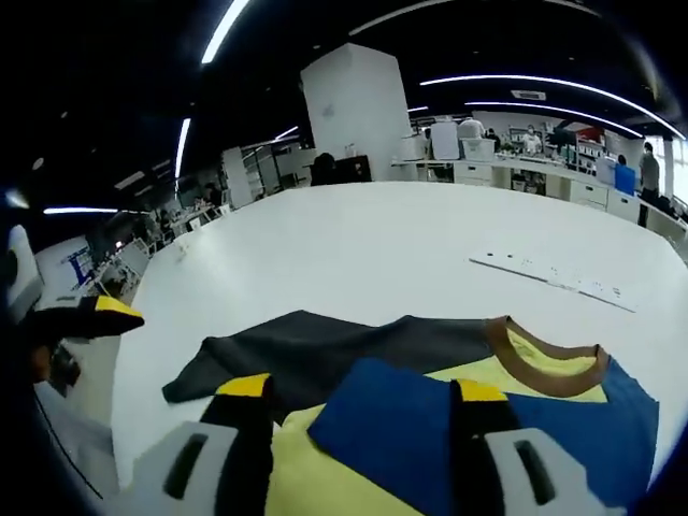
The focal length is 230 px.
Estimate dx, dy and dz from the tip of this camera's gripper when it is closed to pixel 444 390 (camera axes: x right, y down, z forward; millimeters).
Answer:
(55, 33, 18)

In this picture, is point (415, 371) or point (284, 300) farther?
point (284, 300)

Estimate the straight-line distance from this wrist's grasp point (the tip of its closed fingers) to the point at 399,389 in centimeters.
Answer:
4.8

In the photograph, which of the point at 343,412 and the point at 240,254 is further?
the point at 240,254

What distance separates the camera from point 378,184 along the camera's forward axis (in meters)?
1.048

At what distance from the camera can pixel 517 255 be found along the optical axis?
0.971ft

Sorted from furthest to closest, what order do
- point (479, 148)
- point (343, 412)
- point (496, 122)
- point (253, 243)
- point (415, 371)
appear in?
1. point (496, 122)
2. point (479, 148)
3. point (253, 243)
4. point (415, 371)
5. point (343, 412)

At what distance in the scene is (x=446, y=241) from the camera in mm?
381

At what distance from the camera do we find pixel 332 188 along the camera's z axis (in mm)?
1208

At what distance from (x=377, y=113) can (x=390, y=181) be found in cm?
92.8

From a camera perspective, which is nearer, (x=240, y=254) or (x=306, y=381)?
(x=306, y=381)

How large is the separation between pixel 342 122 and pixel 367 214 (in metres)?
2.507

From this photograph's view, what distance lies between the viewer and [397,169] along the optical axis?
2.515m

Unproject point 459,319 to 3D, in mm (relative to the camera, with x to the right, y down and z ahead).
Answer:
(106, 47, 213)

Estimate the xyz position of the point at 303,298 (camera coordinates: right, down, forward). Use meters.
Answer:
(-0.071, 0.033, 0.303)

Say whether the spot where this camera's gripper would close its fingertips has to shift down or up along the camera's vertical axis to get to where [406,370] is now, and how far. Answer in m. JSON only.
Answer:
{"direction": "down", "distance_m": 0.024}

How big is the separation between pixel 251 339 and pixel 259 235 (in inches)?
18.21

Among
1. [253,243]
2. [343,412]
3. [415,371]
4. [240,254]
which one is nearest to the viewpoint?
[343,412]

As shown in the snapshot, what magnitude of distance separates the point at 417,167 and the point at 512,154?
10.346ft

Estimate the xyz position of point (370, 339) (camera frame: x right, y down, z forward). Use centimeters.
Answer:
(1.4, 6.3, 21.3)

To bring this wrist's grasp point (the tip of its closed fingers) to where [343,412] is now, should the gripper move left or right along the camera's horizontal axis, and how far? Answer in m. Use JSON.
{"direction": "left", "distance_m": 0.021}

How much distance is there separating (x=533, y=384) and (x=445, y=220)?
407 millimetres

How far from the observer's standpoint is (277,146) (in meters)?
5.186

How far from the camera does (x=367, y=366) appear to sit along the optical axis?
0.596ft

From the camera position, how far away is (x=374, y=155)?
7.953 ft

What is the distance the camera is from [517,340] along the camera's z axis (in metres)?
0.164
